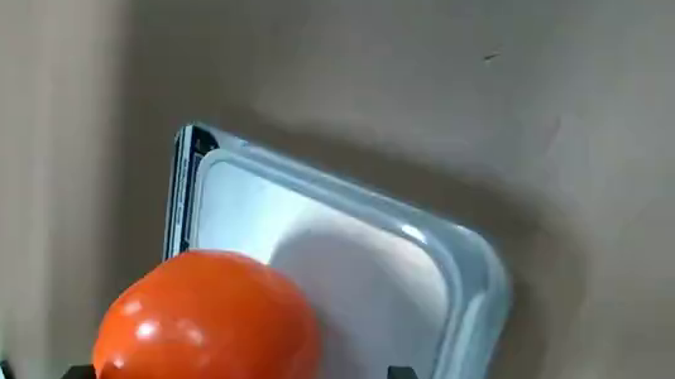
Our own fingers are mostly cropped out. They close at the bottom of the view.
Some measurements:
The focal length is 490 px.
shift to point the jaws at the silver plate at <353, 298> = 0.038 meters right, 0.015 meters up
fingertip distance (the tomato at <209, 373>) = 0.020 meters
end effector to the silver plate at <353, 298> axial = 0.027 meters
